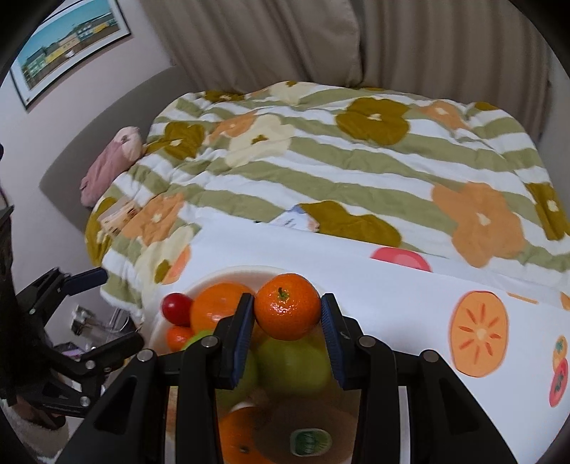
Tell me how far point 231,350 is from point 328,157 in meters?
0.582

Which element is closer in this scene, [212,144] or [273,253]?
[273,253]

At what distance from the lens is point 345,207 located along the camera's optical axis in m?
0.481

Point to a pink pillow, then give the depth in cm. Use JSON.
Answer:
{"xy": [110, 164], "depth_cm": 63.7}

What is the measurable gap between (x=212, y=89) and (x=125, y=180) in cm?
86.4

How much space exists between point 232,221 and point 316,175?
1.140ft

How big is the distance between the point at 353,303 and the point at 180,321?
6.00 inches

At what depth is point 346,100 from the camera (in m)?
0.679

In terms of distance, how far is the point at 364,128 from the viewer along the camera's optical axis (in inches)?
23.09

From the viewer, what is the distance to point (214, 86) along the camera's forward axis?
1063 mm

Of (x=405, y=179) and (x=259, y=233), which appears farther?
(x=405, y=179)

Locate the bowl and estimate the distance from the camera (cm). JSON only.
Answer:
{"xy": [228, 275], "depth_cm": 19.0}

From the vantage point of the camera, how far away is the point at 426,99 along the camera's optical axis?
673 millimetres

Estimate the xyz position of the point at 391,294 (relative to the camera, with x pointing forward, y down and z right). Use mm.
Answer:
(178, 45, 96)

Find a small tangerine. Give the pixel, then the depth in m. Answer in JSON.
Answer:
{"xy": [288, 311], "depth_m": 0.104}

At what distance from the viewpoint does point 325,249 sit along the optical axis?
0.229m

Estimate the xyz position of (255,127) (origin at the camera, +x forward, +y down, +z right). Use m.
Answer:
(0.715, -0.426, -0.108)

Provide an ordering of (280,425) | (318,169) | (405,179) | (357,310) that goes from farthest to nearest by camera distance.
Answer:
1. (318,169)
2. (405,179)
3. (357,310)
4. (280,425)

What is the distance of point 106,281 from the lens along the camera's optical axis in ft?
0.550

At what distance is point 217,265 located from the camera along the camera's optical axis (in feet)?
0.798
